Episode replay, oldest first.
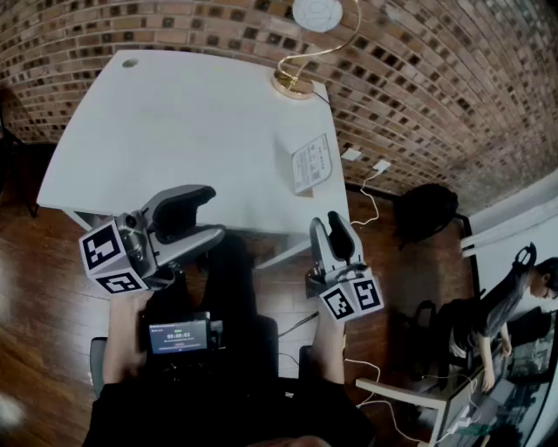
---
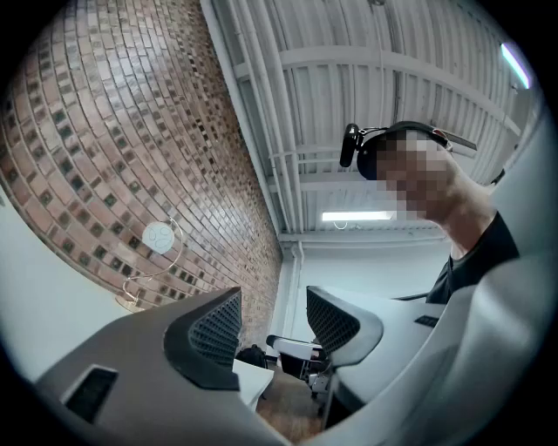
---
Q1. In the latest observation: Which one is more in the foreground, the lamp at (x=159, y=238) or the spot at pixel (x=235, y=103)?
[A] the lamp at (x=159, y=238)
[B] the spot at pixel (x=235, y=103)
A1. [A]

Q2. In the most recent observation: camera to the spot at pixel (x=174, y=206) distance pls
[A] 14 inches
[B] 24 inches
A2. [B]

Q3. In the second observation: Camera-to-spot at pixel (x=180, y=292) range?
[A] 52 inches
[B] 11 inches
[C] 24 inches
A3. [C]

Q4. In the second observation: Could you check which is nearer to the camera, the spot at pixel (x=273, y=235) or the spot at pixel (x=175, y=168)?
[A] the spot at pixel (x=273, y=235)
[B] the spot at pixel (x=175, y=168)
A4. [B]

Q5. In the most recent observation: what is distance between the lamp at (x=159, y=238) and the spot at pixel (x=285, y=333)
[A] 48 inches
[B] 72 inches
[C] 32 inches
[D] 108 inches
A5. [D]

